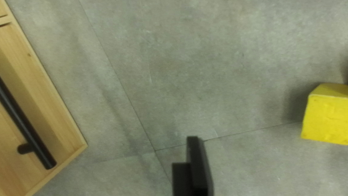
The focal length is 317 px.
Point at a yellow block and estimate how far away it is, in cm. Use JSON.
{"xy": [334, 113], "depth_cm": 24.1}
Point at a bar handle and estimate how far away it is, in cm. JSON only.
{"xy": [11, 107], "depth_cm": 28.7}
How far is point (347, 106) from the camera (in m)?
0.23
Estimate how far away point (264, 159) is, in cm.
31.9
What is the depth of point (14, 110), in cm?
28.9
